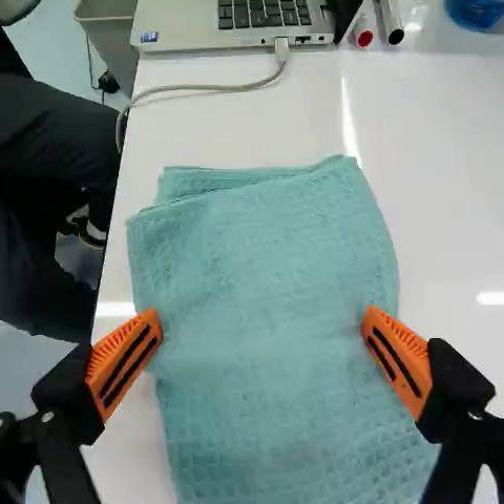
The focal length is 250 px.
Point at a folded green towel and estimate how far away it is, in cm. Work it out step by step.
Location: (270, 263)
Endpoints: (148, 367), (395, 312)
Span in pixels = √((395 − 148)² + (367 − 312)²) = 253 px
True span ≈ 16.5 cm
Depth = focal length × true span ÷ span in pixels = 250 × 16.5 ÷ 253 = 16.3 cm
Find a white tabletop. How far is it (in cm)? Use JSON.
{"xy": [468, 158], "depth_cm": 22.7}
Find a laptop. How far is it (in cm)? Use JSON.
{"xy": [238, 22], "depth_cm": 27.6}
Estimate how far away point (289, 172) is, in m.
0.210
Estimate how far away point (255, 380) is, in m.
0.155
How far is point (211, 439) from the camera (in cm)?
14.6
